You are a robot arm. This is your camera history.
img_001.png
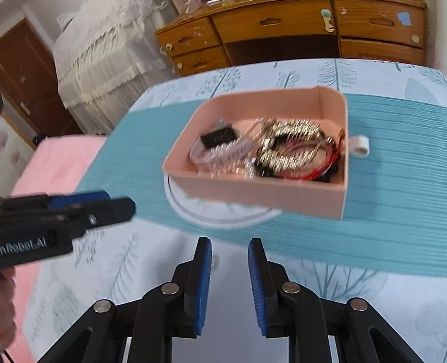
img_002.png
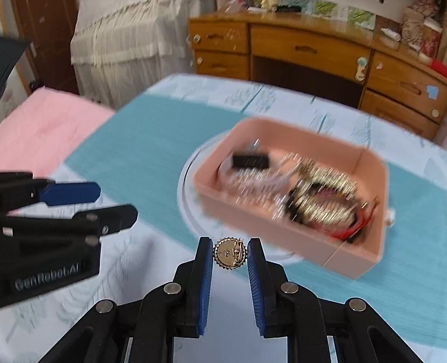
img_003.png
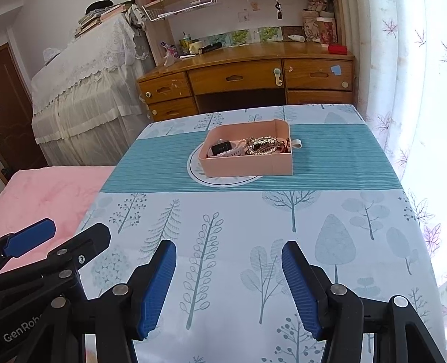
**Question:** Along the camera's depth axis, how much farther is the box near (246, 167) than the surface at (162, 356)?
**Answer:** about 202 millimeters

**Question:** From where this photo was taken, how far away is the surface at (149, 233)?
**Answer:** about 373 millimeters

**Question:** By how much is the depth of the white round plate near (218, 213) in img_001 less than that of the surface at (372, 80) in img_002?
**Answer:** 394 millimeters

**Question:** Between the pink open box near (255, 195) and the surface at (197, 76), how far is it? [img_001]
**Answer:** about 370 millimeters

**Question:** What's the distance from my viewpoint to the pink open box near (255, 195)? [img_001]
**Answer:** about 194 millimeters

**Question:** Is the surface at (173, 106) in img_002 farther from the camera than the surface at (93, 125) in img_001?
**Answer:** no

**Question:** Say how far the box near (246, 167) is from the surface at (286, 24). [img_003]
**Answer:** about 1333 millimeters

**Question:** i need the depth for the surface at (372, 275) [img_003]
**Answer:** about 226 millimeters

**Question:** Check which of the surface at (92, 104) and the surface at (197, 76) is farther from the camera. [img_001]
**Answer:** the surface at (92, 104)

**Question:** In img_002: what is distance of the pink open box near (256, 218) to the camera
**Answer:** about 178 millimeters

